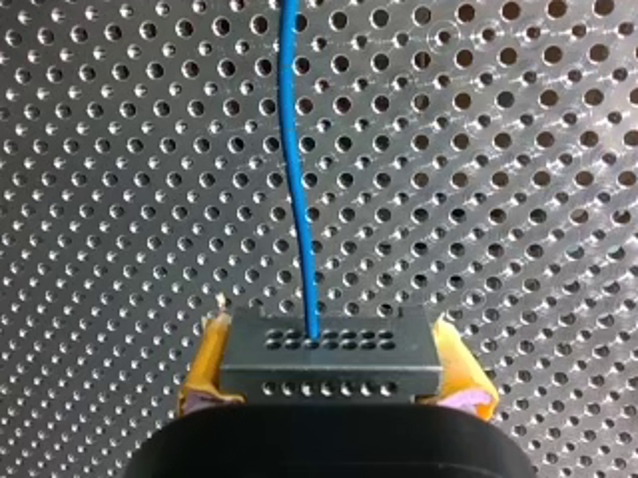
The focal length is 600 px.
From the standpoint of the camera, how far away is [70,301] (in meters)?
0.397

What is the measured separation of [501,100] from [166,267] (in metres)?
0.216

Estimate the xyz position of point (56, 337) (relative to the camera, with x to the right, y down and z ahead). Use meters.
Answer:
(-0.180, 0.068, 0.412)

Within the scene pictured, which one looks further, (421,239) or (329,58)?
(421,239)

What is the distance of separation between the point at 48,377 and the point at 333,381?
0.383 meters

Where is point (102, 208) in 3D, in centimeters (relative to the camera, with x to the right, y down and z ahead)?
(-13.0, -1.9, 36.4)

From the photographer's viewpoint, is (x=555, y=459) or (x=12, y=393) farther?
(x=12, y=393)

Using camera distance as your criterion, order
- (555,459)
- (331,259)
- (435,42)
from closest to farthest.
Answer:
1. (435,42)
2. (331,259)
3. (555,459)

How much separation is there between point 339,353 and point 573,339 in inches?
10.56

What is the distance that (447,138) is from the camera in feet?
1.010

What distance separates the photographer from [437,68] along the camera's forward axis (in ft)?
0.970

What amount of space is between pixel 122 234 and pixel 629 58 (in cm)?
28.9

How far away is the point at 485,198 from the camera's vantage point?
0.317 m

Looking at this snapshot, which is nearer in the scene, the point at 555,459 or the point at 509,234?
the point at 509,234

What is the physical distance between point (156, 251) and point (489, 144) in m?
0.204

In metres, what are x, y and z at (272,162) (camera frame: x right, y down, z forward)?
(-0.026, -0.042, 0.331)

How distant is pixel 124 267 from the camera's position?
14.89 inches

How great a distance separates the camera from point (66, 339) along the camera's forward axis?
411mm

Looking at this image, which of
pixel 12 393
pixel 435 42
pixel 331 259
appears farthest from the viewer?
pixel 12 393

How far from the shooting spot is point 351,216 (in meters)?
0.339

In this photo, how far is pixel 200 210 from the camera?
1.153 feet

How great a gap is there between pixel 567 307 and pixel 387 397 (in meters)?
0.255

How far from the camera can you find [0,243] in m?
0.390
